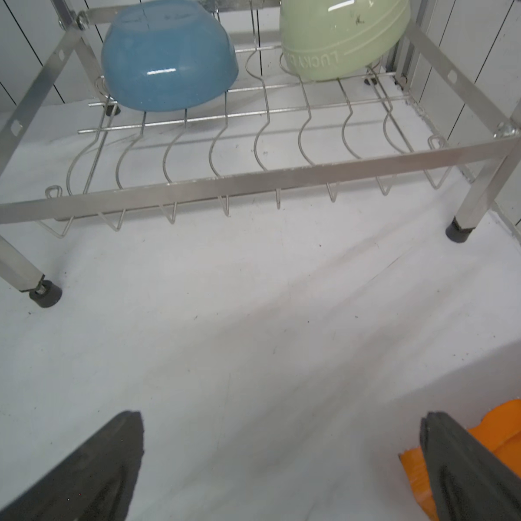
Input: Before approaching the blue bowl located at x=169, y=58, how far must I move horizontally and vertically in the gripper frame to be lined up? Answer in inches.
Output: Left 3.5 in / up 4.6 in.
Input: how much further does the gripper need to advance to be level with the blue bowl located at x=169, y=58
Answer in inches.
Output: ~7.9 in.
